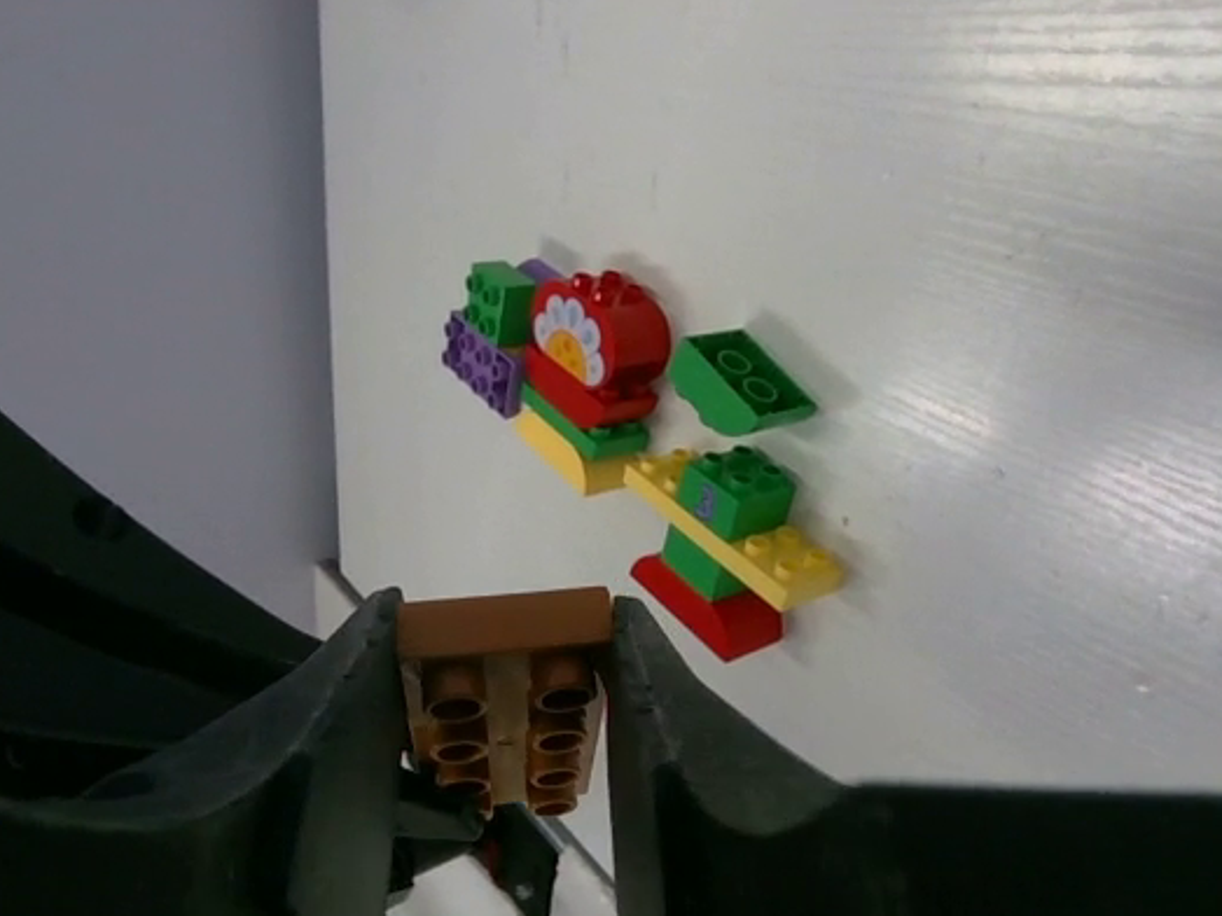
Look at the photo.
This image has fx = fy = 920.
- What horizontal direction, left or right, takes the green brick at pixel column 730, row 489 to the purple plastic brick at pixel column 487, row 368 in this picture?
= left
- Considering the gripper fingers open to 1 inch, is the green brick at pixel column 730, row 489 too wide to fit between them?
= Yes
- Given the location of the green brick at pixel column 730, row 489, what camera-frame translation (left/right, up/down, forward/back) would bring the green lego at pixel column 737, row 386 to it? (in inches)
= 0.1 to the left, 1.5 down, 0.0 forward
